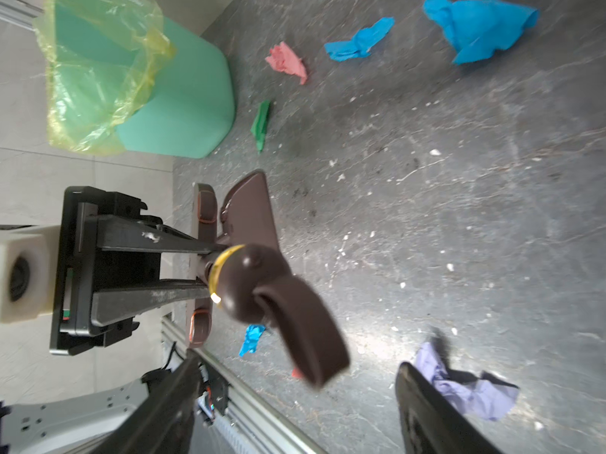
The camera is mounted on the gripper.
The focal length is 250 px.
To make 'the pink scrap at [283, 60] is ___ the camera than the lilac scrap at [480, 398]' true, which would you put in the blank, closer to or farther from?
Farther from
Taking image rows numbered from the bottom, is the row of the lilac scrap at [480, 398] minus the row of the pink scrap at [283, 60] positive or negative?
Negative
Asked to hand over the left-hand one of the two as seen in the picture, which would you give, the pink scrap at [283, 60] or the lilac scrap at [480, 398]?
The pink scrap
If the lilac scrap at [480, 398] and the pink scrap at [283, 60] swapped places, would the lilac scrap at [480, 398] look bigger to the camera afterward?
No
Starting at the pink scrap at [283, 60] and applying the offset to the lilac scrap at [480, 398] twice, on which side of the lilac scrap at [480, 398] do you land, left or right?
Right
